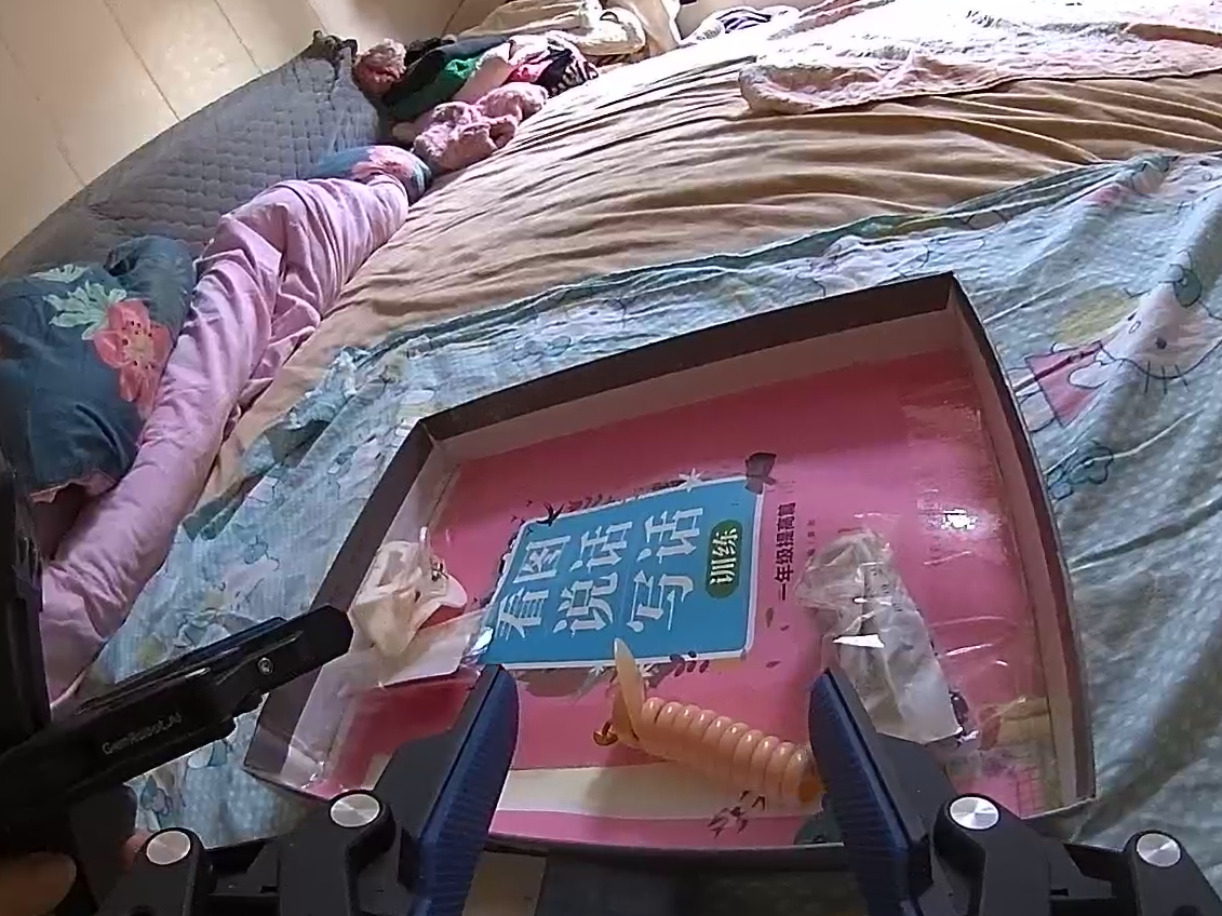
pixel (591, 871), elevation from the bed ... 2 cm
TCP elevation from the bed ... 8 cm
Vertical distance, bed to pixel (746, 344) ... 2 cm
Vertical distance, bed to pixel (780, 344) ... 2 cm
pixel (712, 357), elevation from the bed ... 2 cm
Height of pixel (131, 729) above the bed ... 12 cm
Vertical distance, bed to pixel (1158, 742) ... 0 cm
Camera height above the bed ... 19 cm
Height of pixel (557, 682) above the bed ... 0 cm
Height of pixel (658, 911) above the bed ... 2 cm
